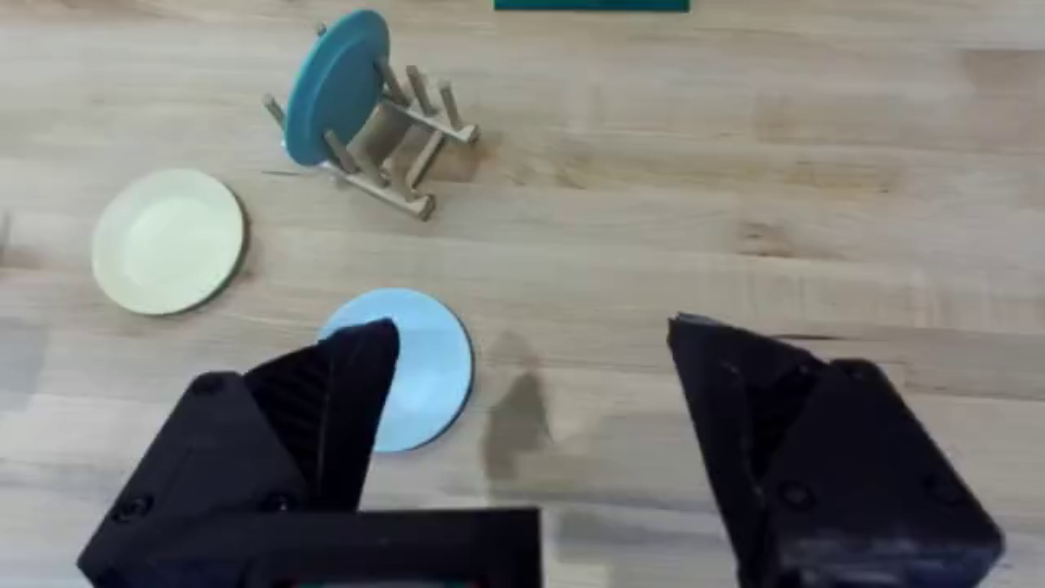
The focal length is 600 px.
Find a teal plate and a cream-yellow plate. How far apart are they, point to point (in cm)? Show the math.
Teal plate: pixel (337, 87), depth ≈ 38.4 cm
Cream-yellow plate: pixel (168, 240), depth ≈ 45.7 cm
Gap in the image plane ≈ 17.9 cm
Depth gap = 45.7 − 38.4 = 7.3 cm
Distance = √(gap in the image plane² + depth gap²) = √(17.9² + 7.3²) = 19.3 cm
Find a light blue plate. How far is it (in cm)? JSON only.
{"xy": [410, 363], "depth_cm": 41.9}
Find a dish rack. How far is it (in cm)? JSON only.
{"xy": [389, 146], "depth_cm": 46.9}
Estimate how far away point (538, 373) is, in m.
0.42
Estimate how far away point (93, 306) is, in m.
0.45
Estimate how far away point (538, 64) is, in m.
0.48
